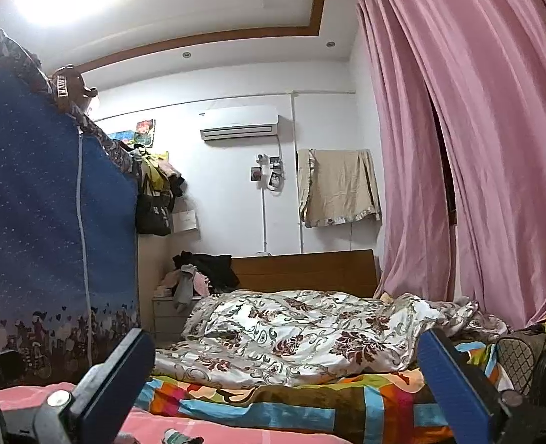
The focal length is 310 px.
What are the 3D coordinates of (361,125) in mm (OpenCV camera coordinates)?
(947, -1066, 3131)

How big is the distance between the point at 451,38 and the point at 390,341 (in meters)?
1.348

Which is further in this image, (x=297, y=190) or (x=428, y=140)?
(x=297, y=190)

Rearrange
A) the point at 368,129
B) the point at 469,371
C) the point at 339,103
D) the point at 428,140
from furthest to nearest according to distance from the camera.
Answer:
the point at 339,103
the point at 368,129
the point at 428,140
the point at 469,371

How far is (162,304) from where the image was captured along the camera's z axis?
2269 mm

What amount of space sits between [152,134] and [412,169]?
9.075ft

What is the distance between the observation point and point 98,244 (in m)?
1.477

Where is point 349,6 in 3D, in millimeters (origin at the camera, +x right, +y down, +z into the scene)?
(747, -2224, 2497)

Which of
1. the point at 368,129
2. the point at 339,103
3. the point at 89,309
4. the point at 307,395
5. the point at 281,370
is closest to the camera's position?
the point at 307,395

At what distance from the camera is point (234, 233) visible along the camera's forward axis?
9.558 ft

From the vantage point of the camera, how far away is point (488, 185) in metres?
1.045

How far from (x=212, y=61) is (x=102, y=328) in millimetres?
3154

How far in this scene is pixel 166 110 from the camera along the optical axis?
3.260m

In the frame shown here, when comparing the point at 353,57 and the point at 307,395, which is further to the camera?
the point at 353,57

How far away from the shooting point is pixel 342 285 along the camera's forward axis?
2665mm

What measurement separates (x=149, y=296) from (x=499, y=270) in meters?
2.333

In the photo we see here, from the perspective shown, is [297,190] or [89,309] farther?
[297,190]

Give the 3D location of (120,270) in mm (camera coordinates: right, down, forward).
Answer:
(-943, 283, 1703)

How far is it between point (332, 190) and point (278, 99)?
48.29 inches

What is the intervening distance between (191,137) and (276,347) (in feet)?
8.631

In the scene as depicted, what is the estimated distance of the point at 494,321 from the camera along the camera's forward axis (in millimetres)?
977

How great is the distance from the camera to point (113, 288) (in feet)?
5.162

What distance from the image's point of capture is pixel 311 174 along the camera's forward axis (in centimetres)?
286.6
